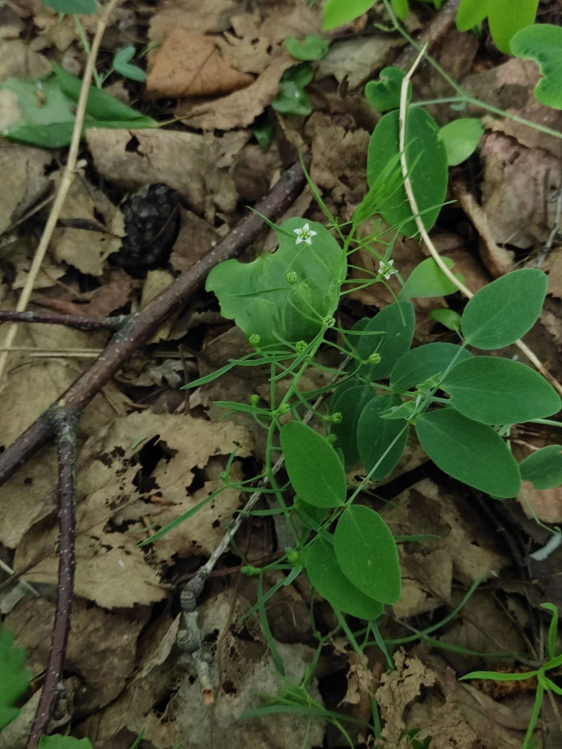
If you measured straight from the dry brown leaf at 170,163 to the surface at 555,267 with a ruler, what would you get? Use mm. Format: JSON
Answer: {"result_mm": 145}
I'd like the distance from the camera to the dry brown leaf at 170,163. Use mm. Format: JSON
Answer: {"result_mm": 212}
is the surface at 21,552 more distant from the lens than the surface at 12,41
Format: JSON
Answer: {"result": false}
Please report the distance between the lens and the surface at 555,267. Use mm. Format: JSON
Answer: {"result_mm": 185}
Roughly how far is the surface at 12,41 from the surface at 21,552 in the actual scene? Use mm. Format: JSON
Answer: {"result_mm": 199}
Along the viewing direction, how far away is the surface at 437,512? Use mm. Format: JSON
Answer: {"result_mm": 182}
